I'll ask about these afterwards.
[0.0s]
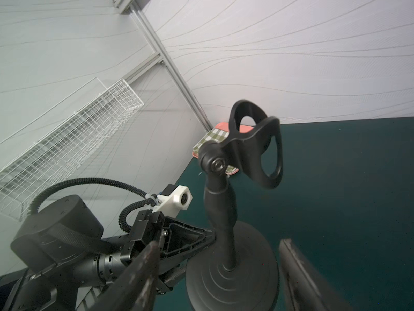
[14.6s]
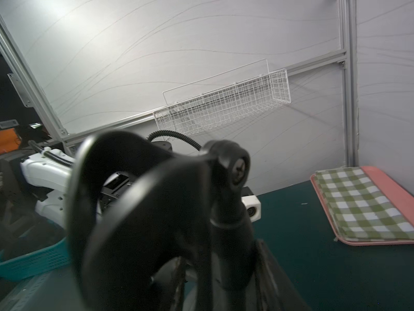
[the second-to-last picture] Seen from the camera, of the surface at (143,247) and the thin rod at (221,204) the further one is the surface at (143,247).
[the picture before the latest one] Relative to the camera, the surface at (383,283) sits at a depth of 10.7 inches.
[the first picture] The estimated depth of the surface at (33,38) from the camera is 19.3 inches.
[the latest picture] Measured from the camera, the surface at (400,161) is 18.7 inches away.
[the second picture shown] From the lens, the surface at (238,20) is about 21.2 inches away.
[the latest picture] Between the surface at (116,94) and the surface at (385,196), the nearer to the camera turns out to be the surface at (385,196).
